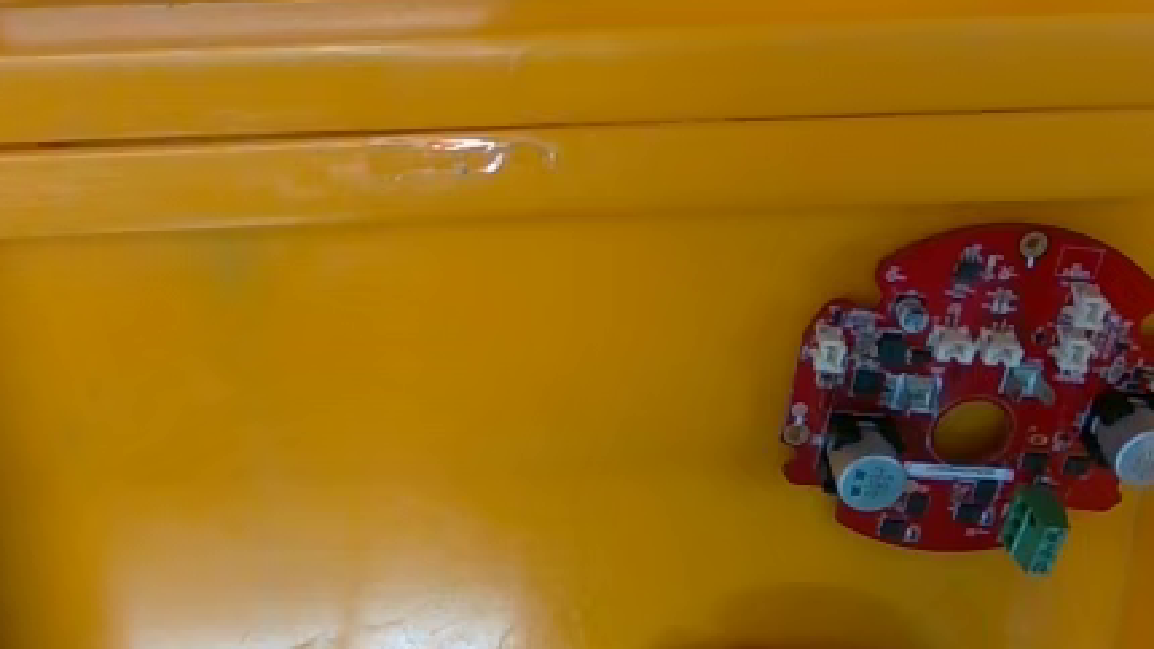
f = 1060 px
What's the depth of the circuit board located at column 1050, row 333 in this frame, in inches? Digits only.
9.4
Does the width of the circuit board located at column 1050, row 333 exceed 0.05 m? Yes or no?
yes
